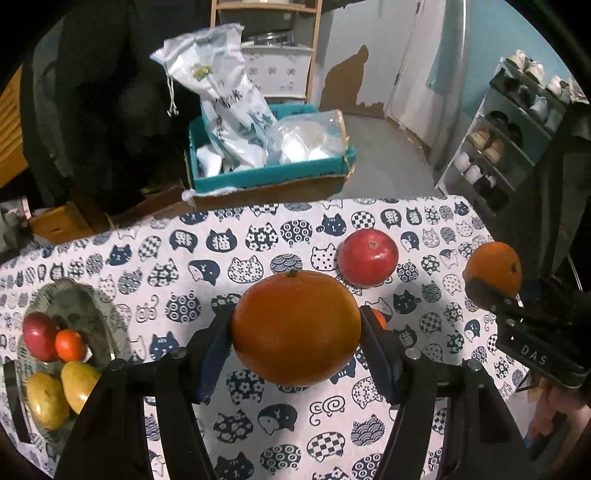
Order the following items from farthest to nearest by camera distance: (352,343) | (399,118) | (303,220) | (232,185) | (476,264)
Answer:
(399,118)
(232,185)
(303,220)
(476,264)
(352,343)

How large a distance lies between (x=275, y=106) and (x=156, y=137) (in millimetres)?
329

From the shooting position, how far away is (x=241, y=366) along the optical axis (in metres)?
0.203

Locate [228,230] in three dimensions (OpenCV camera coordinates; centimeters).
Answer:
(-8.4, -2.4, 28.2)

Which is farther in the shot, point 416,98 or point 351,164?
point 416,98

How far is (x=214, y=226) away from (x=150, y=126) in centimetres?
34.9

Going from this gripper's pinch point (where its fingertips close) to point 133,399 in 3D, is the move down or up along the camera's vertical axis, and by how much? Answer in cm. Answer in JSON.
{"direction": "down", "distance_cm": 1.8}

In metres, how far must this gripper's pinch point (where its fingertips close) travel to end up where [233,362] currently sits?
0.125

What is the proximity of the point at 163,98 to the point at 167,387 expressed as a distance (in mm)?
516

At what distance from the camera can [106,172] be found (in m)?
0.355

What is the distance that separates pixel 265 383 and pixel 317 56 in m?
1.100

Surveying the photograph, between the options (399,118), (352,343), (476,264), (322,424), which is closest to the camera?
(352,343)

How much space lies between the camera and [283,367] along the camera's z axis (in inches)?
3.30

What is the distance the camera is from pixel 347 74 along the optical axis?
118.1 cm

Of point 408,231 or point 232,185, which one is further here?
point 232,185

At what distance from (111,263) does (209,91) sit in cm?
33.2

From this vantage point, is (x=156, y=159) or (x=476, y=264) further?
(x=156, y=159)

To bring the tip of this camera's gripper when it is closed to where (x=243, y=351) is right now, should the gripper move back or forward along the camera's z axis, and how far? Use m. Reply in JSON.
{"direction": "back", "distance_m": 0.040}

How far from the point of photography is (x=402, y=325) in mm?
260

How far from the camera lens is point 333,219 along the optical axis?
314 millimetres

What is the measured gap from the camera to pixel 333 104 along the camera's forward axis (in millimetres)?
1388

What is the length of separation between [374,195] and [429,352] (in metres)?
0.830

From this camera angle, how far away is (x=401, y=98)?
130.6cm

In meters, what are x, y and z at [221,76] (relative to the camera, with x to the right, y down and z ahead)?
(-0.155, -0.369, 0.362)

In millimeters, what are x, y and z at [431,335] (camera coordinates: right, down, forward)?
(189, 118, 254)

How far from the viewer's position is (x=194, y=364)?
66 millimetres

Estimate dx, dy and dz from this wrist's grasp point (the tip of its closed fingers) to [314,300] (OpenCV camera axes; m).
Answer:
(0.009, -0.014, -0.041)
